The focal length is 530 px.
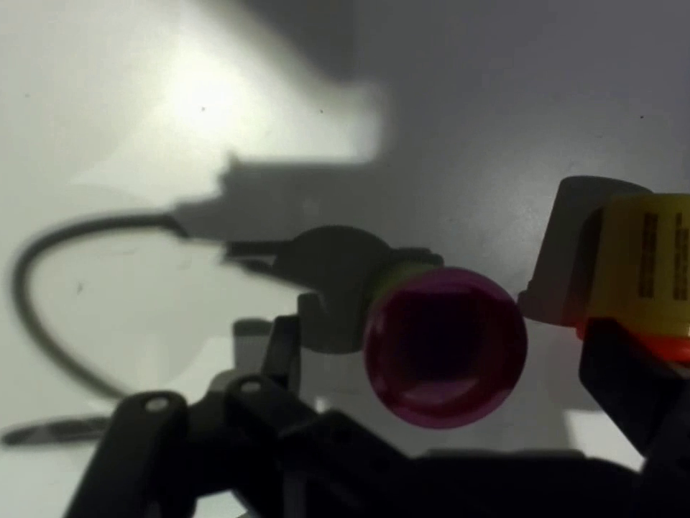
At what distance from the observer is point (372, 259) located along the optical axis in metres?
0.213

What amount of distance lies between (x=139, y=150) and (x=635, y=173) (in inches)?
7.75

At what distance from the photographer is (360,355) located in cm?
22.2

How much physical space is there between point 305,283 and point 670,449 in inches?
5.68

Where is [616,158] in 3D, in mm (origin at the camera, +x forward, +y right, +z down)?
(215, 111, -41)

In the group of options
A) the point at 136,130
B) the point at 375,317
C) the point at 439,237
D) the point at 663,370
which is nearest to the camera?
the point at 663,370

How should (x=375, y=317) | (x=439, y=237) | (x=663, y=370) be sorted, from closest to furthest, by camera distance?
1. (x=663, y=370)
2. (x=375, y=317)
3. (x=439, y=237)

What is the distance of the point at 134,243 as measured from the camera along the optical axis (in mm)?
202

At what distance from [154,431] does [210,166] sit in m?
0.122

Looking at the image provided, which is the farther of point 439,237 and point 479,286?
point 439,237

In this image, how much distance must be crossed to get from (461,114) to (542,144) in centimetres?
3.6

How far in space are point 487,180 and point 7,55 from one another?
0.182m

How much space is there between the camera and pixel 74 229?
0.199 meters

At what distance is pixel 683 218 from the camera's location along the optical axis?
183mm

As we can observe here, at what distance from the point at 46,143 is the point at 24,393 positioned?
0.099 m

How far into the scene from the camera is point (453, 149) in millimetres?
208

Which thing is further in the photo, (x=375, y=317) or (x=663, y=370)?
(x=375, y=317)

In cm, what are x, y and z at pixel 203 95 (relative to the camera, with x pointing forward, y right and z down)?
(19.4, -5.2, -6.0)

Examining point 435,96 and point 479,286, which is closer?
point 479,286

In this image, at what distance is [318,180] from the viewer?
20.5cm

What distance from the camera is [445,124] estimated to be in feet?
0.674

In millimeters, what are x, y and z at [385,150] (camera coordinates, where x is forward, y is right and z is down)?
(205, 16, -42)

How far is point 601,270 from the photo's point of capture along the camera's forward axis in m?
0.203
